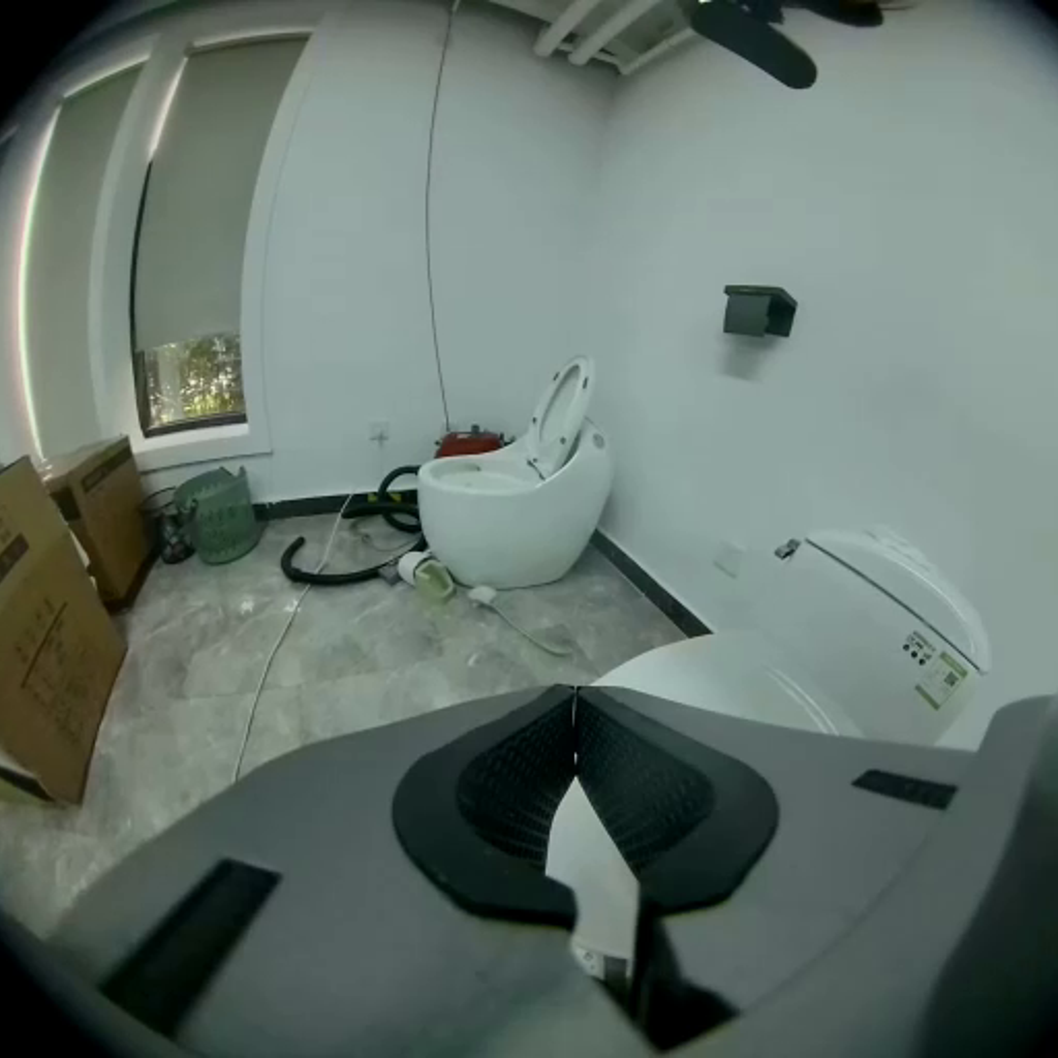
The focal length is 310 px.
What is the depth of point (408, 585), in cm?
107.7
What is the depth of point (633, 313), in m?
1.141
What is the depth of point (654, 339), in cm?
107.9
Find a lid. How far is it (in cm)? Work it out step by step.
Position in the image: (540, 449)
Opposite edges: (537, 472), (580, 358)
Apparent span = √((580 - 537)² + (472 - 358)²) = 122 px
Physical span ≈ 43.8 cm
Depth = focal length × physical span / apparent span = 310 × 43.8 / 122 = 111.3 cm
